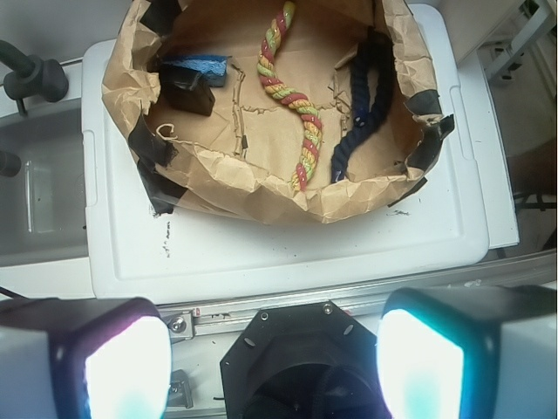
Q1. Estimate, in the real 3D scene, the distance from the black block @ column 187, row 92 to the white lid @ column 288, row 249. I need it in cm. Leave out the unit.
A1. 18.2

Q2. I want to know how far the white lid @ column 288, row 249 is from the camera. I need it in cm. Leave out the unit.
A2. 29.5

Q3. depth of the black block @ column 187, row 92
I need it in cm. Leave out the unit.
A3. 26.9

